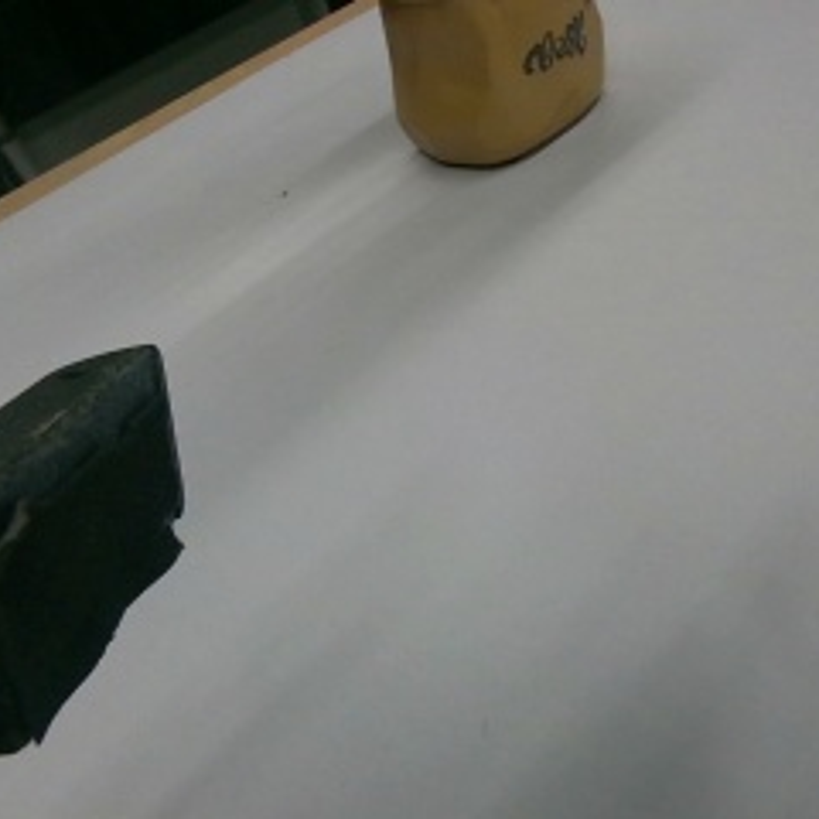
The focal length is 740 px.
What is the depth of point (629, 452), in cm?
17.0
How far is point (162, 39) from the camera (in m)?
1.58
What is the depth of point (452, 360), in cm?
20.8
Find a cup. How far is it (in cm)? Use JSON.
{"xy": [496, 80], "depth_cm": 25.3}
